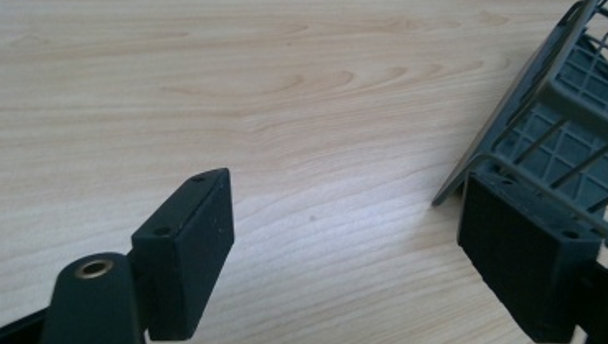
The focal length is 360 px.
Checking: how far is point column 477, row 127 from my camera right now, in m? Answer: 0.275
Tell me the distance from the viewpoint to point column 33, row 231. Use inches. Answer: 7.1
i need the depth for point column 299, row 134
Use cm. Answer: 24.1
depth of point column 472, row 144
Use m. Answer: 0.263
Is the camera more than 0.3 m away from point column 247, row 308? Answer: no
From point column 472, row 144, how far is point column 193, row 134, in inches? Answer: 7.8
